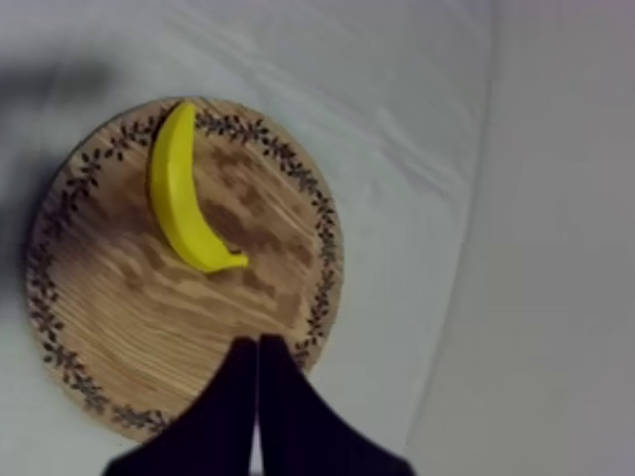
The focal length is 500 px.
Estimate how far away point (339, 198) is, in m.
0.496
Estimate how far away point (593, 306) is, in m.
0.495
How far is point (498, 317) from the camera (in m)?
0.577
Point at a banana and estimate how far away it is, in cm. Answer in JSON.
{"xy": [197, 243], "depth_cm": 37.4}
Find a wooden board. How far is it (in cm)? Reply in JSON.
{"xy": [137, 319], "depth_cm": 38.2}
